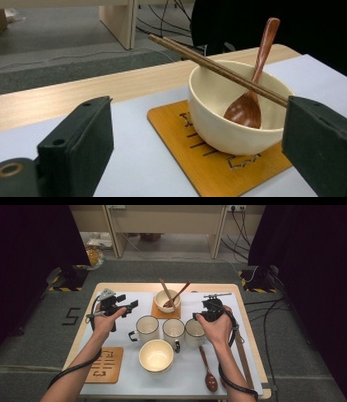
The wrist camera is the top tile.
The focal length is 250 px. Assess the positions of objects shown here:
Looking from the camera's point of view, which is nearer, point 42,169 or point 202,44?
point 42,169

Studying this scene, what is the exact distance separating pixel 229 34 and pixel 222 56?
115.9 cm

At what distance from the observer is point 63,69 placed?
4.855 ft

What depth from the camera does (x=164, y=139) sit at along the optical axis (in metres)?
0.280

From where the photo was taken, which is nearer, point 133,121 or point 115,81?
point 133,121

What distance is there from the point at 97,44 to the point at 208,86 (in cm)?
163.3

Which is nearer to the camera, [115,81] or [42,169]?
[42,169]

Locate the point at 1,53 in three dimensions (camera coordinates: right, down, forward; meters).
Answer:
(-1.036, -0.271, 1.505)

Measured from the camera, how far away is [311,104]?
0.297 feet

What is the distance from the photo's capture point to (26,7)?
4.369 feet

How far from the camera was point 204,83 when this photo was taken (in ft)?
0.992

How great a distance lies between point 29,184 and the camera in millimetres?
58

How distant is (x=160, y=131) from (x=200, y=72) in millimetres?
82

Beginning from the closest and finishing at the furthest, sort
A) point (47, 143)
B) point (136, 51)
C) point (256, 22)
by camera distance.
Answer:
point (47, 143)
point (256, 22)
point (136, 51)

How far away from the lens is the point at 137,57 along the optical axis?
1732mm

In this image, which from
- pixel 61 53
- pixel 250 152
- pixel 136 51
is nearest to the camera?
pixel 250 152

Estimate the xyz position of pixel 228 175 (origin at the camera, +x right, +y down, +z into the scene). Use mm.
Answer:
(56, 79, 256)

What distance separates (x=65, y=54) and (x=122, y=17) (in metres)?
0.451

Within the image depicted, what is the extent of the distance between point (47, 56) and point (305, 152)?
1.722 m

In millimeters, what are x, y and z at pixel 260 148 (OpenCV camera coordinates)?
(85, 48, 243)

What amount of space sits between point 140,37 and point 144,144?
180.5 centimetres

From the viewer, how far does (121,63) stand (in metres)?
1.629

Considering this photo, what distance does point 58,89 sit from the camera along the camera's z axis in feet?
1.165
